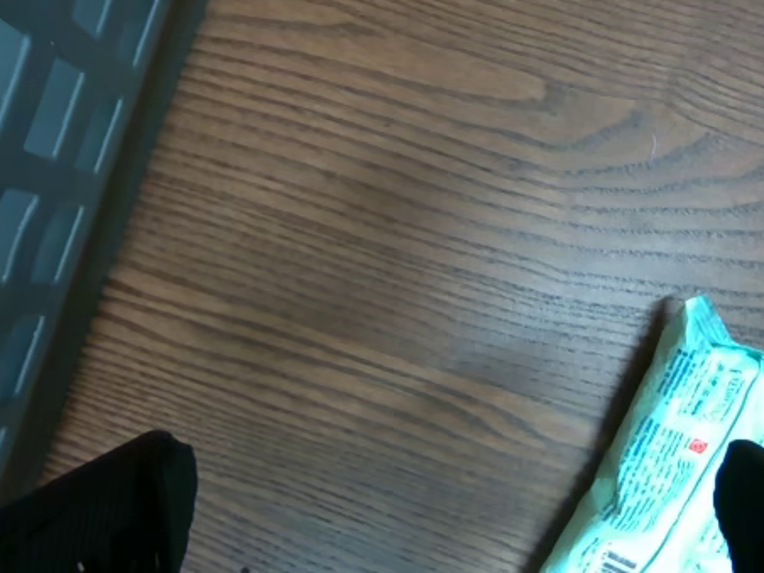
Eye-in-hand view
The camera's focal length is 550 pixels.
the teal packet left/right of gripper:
Right.
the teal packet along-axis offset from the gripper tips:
7.4 cm.
